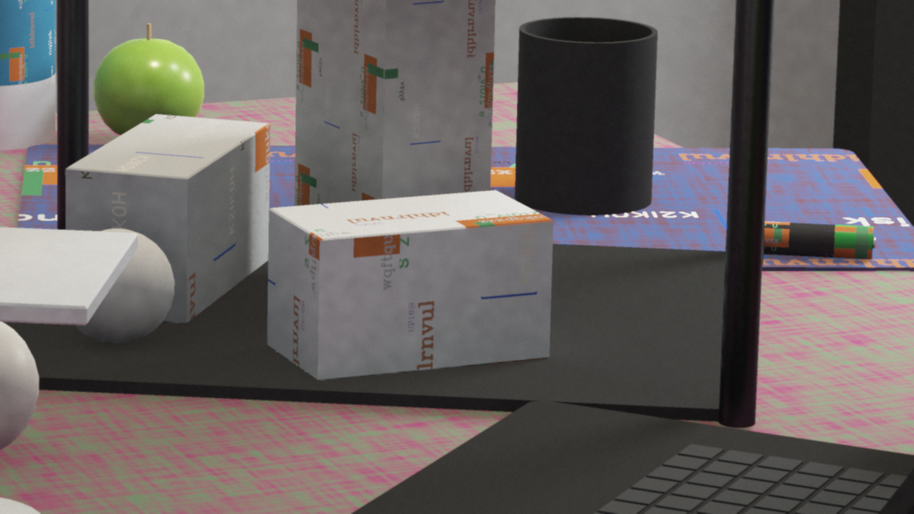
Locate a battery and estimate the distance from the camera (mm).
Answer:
[818, 240], 2150 mm

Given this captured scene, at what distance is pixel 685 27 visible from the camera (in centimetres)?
502.0

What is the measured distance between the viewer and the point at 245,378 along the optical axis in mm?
1875

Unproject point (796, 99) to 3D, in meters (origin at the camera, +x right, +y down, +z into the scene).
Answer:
(0.434, -0.201, 4.989)

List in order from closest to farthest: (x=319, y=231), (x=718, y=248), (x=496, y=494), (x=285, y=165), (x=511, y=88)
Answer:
1. (x=496, y=494)
2. (x=319, y=231)
3. (x=718, y=248)
4. (x=285, y=165)
5. (x=511, y=88)

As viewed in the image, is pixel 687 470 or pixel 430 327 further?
pixel 430 327

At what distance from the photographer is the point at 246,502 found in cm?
171.6

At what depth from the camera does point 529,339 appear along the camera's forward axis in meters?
1.915

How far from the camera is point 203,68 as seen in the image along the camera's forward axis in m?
5.276

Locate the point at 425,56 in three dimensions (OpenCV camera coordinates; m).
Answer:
(-0.016, -0.101, 1.978)

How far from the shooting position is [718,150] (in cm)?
241.6

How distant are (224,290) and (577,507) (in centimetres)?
39.5

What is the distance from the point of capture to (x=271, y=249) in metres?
1.916

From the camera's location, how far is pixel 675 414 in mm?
1846

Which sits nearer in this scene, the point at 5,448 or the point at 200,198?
the point at 5,448

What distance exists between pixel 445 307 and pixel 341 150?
159mm

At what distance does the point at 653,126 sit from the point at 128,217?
41.2 centimetres

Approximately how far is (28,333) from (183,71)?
461 mm

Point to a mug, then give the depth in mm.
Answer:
[585,116], 2229 mm
